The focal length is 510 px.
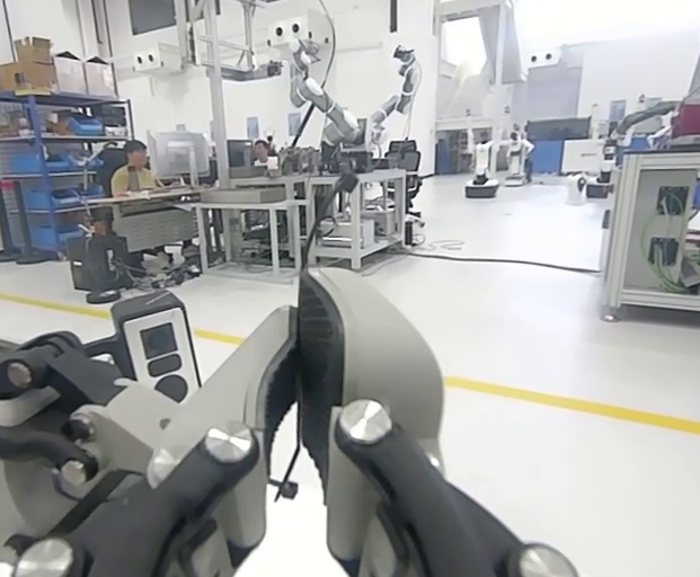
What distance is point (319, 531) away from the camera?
1.642ft

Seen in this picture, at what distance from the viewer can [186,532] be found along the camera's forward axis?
0.071 metres

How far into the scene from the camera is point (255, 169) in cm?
408.3

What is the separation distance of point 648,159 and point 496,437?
6.101 feet

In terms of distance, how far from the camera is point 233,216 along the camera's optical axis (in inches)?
161.39

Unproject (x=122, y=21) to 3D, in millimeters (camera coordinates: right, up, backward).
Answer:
(-3170, 3655, -6675)

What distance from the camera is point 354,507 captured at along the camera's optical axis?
8.7 cm

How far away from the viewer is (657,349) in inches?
102.65

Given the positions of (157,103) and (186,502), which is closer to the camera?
(186,502)

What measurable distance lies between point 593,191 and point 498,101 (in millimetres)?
1593

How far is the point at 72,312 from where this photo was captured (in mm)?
3163

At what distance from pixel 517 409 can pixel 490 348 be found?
609 millimetres

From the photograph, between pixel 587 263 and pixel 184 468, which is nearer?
pixel 184 468

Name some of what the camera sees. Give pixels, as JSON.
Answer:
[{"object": "thin black zip tie", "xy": [310, 234]}]

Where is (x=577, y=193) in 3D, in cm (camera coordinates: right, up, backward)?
(274.6, 115.8, -657.8)

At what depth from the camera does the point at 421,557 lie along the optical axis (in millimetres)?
71

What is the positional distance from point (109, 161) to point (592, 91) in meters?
5.645

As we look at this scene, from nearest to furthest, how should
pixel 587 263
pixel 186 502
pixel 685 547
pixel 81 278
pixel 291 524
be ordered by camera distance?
pixel 186 502, pixel 291 524, pixel 685 547, pixel 81 278, pixel 587 263
